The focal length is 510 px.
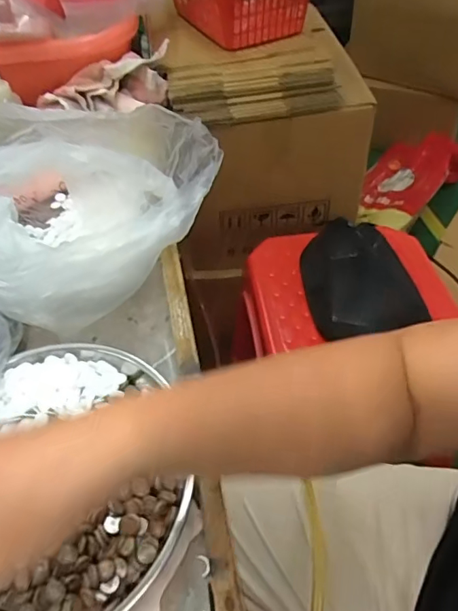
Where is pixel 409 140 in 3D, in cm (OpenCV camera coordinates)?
(58.9, -54.1, 165.3)

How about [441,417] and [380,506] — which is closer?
[441,417]

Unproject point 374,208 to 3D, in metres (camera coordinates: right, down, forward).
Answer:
(0.415, -0.278, 1.464)

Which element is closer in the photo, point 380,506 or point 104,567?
point 104,567

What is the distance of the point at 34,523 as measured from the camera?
0.228 meters

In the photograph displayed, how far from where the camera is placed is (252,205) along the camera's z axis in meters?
0.884

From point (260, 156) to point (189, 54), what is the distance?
0.654 ft

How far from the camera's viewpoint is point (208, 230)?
92.2 cm

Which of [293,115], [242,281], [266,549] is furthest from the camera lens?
[242,281]

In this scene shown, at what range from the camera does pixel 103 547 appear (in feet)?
1.178

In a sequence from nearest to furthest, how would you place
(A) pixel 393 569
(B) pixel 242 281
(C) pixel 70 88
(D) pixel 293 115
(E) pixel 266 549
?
(A) pixel 393 569 → (E) pixel 266 549 → (C) pixel 70 88 → (D) pixel 293 115 → (B) pixel 242 281

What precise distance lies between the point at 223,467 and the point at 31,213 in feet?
1.477

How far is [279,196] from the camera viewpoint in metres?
0.876

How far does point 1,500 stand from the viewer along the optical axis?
0.227 m

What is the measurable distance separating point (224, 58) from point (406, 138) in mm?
1086

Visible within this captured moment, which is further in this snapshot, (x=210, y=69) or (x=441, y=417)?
(x=210, y=69)

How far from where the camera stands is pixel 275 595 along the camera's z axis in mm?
483

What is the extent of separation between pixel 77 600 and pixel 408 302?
51.8cm

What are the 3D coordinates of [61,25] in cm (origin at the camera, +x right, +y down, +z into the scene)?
(-24.1, -40.2, 69.5)

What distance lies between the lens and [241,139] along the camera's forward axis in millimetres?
771

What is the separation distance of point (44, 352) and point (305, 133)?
527 millimetres

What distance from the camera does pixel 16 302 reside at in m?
0.464

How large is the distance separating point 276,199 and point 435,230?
74.7 cm
